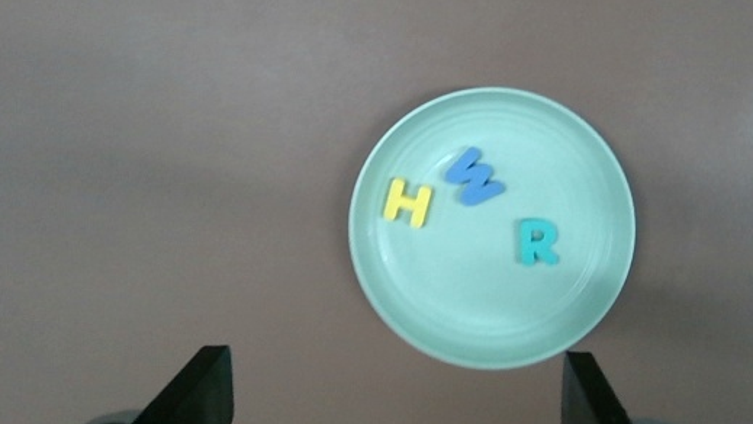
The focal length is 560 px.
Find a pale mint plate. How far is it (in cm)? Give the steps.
Location: (469, 286)
Edge pixels: (392, 328), (592, 128)
Size in the image = sqrt((592 - 392)^2 + (328 - 128)^2) = 283 px
True size: about 20.0 cm
Distance = focal length * true size / size in the image = 560 * 20.0 / 283 = 39.6 cm
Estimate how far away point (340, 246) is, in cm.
43.2
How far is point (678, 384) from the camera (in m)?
0.419
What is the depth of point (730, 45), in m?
0.400
